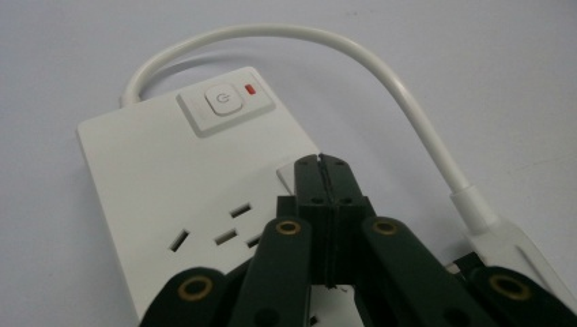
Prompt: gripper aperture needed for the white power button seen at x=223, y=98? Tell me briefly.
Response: About 1.3 centimetres, judging by the image.

